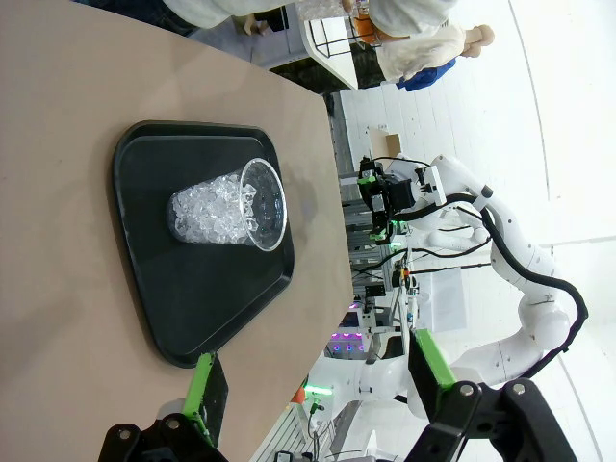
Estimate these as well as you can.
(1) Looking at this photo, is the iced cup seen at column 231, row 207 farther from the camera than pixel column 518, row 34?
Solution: no
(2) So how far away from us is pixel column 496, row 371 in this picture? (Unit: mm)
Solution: 697 mm
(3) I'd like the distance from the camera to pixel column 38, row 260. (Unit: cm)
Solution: 21.1 cm
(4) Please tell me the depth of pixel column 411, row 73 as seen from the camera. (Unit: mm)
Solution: 1975 mm
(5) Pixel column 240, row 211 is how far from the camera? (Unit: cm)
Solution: 32.0 cm
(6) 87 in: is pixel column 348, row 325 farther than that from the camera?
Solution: yes
